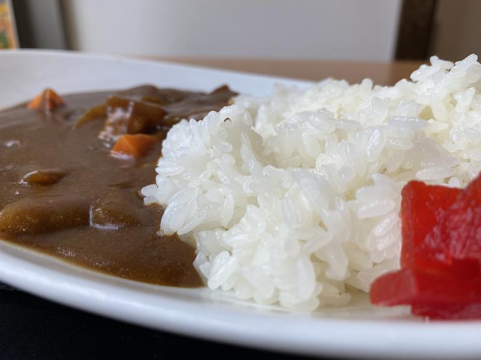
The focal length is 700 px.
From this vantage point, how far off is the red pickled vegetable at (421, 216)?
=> 0.165 m
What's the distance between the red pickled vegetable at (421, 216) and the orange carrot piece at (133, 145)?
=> 0.113 m
